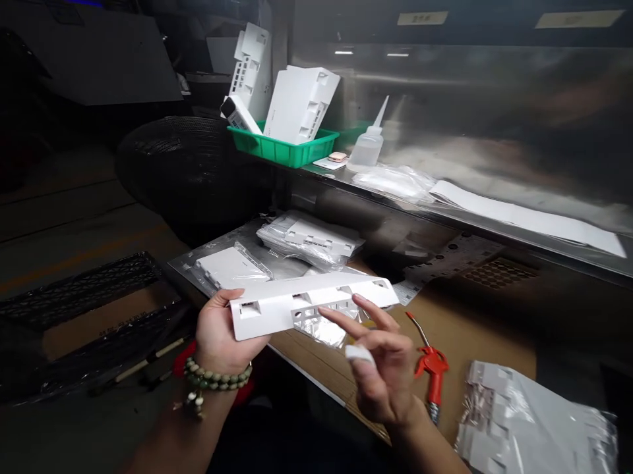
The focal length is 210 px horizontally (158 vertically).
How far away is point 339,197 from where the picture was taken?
2.659ft

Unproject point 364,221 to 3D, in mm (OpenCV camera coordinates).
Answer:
(183, -81, 815)

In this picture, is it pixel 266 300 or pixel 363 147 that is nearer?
pixel 266 300

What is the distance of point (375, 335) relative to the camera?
0.188 meters

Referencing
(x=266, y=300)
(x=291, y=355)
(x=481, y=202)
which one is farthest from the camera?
(x=291, y=355)

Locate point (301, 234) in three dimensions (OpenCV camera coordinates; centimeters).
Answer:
(-5.1, -0.9, 67.7)

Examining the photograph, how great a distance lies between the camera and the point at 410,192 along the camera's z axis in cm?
45.7

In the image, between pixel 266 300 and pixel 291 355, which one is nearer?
pixel 266 300

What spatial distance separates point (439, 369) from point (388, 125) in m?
0.789

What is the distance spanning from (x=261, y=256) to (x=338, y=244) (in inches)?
12.16

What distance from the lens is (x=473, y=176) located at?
1.560 feet

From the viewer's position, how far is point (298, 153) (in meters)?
0.481

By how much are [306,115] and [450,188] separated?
38.2cm

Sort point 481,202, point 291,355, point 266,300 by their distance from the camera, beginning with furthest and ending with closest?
point 291,355 > point 481,202 > point 266,300

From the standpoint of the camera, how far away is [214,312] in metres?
0.225

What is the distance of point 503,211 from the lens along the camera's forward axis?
1.401 feet

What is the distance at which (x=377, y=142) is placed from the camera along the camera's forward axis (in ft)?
1.560

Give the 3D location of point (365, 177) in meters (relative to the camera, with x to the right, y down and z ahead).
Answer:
(0.108, -0.176, 0.477)

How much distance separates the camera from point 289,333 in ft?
1.791

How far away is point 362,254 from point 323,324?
34.9cm

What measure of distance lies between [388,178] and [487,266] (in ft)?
1.393

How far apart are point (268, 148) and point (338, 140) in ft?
0.715
